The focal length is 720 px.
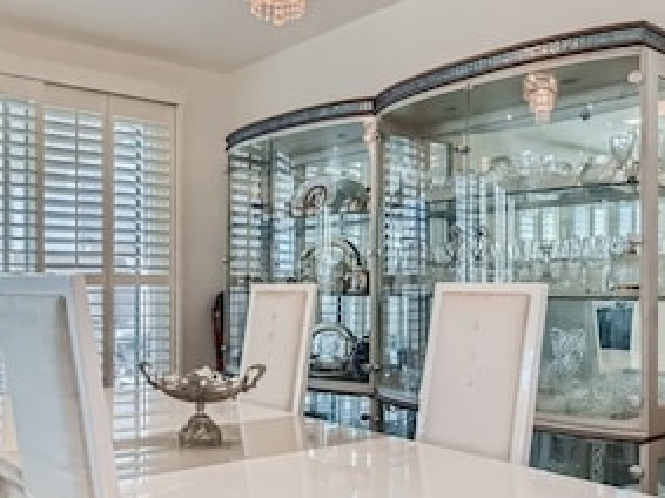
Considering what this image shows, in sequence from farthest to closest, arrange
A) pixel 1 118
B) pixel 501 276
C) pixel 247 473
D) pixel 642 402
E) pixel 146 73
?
pixel 146 73 → pixel 1 118 → pixel 501 276 → pixel 642 402 → pixel 247 473

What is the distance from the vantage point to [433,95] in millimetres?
3367

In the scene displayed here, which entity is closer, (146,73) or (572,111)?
(572,111)

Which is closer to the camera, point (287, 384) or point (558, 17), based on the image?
point (287, 384)

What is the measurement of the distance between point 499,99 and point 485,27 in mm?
520

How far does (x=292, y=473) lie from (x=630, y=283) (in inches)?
64.6

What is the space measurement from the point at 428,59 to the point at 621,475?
6.93 ft

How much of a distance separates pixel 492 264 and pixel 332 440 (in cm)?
139

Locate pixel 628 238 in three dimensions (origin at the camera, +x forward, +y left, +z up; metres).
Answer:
(2.85, -1.04, 0.02)

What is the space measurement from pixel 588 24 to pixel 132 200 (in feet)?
8.47

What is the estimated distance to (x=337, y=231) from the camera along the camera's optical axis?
13.2 ft

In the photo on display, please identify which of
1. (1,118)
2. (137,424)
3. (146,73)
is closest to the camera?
(137,424)

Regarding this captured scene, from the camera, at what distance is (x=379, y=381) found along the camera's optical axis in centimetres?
358

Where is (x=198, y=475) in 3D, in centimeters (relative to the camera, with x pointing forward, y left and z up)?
(166, 32, -54)

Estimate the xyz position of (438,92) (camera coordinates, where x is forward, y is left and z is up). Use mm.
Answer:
(3340, -429, 669)

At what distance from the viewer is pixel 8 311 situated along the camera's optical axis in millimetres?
1195

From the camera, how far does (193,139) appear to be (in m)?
4.85

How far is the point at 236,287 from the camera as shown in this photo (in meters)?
4.47

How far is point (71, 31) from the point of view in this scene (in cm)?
402

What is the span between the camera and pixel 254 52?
4643 millimetres

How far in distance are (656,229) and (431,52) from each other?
4.91ft

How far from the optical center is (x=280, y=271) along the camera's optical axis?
14.0ft
